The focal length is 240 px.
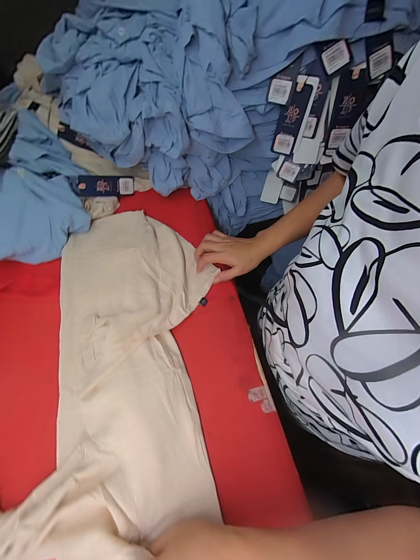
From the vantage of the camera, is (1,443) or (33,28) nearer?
(1,443)

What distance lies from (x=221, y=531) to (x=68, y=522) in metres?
0.19

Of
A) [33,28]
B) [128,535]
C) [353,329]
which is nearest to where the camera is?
[353,329]

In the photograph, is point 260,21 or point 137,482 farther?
point 260,21

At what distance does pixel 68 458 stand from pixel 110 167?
0.57 metres

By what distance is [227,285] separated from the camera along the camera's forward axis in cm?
48.1

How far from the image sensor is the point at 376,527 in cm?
23.8

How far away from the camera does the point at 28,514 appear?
0.29m

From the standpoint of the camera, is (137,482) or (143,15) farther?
(143,15)

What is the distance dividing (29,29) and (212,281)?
1.01 m

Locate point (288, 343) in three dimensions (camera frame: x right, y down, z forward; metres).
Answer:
(0.099, 0.080, 0.304)

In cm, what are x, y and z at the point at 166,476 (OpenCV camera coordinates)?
(-5.9, 26.6, 32.8)

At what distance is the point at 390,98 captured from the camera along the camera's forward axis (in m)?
0.20

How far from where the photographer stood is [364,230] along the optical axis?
0.697ft

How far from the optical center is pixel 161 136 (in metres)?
0.46

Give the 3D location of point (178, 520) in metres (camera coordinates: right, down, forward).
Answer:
(-0.040, 0.309, 0.311)

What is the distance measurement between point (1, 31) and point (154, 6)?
30.67 inches

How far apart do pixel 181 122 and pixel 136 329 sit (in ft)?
1.19

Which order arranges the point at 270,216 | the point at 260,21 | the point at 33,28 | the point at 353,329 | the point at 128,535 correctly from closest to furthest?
the point at 353,329 < the point at 128,535 < the point at 260,21 < the point at 270,216 < the point at 33,28

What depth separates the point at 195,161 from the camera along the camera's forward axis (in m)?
0.51

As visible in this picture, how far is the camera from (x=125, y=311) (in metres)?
0.42

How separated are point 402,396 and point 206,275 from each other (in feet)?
1.17

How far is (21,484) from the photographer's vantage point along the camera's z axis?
345 millimetres
